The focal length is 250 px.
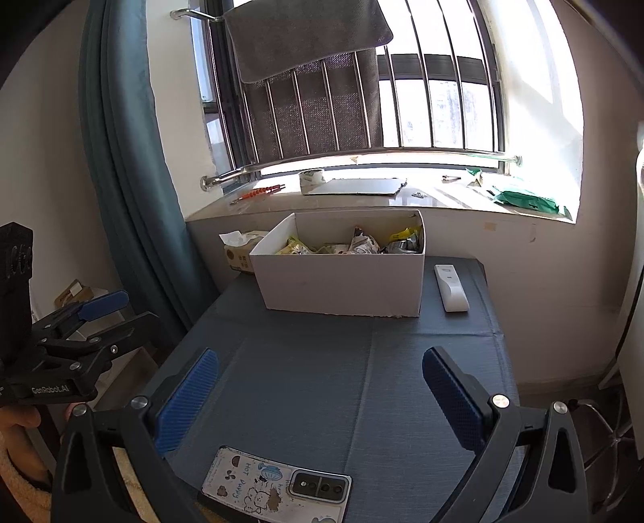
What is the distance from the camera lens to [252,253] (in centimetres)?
42.1

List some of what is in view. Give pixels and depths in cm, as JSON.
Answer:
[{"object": "windowsill", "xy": [362, 201], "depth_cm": 58.1}, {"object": "white remote", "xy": [451, 288], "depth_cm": 39.5}, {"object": "teal curtain", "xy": [121, 161], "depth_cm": 48.9}, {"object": "white cardboard box", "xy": [342, 282], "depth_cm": 38.8}, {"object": "cartoon case", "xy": [274, 483], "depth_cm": 19.4}]

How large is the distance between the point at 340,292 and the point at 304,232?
0.235m

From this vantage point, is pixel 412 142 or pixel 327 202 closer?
pixel 327 202

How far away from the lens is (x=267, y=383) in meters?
0.326

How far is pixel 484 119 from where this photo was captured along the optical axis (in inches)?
24.91

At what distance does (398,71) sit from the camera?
63.7cm

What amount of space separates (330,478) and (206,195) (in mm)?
1000

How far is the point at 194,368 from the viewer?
3.38 inches

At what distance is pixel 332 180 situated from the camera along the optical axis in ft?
2.789

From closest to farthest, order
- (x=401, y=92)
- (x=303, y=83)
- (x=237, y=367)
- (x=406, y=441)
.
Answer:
(x=406, y=441) → (x=237, y=367) → (x=401, y=92) → (x=303, y=83)

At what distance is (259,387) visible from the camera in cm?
32.1

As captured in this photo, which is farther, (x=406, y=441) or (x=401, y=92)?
(x=401, y=92)

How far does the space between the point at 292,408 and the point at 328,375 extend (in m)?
0.069

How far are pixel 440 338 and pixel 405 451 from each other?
0.186m

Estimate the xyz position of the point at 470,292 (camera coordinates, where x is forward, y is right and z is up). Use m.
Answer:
(0.414, 0.297, -0.028)

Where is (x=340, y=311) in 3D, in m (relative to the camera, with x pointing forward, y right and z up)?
(0.425, 0.040, -0.059)

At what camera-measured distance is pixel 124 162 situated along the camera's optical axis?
1.603 ft
